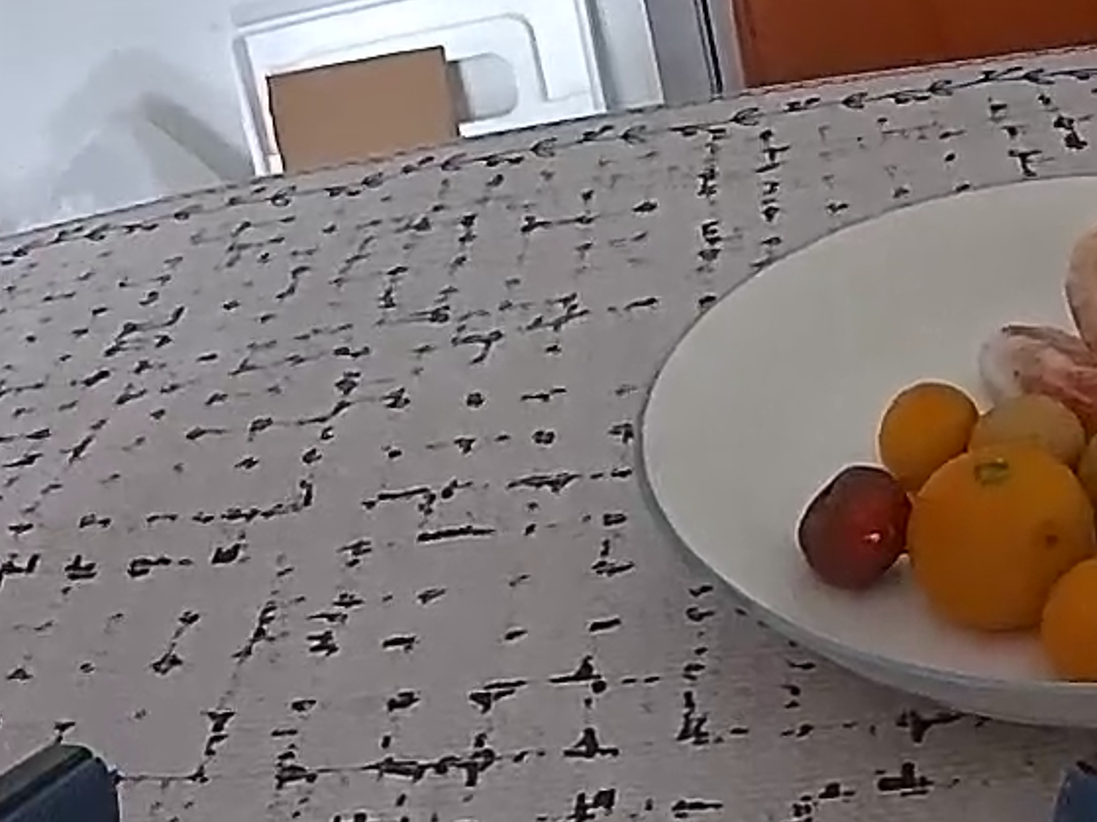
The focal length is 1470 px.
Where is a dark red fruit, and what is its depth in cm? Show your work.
Pixel: (856, 518)
Edges: (814, 572), (901, 485)
Size in the image = sqrt((901 - 814)^2 + (572 - 485)^2) = 123 px
Physical size: about 2.6 cm
Distance = focal length * physical size / size in the image = 1470 * 2.6 / 123 = 31.1 cm
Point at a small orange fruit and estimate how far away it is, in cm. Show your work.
Pixel: (999, 526)
Edges: (937, 609), (1053, 459)
Size in the image = sqrt((1053 - 937)^2 + (609 - 459)^2) = 190 px
Physical size: about 3.7 cm
Distance = focal length * physical size / size in the image = 1470 * 3.7 / 190 = 28.6 cm
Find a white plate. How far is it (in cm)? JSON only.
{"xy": [770, 395], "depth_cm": 34.7}
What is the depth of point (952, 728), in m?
0.273
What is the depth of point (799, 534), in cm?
30.7
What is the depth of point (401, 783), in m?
0.292
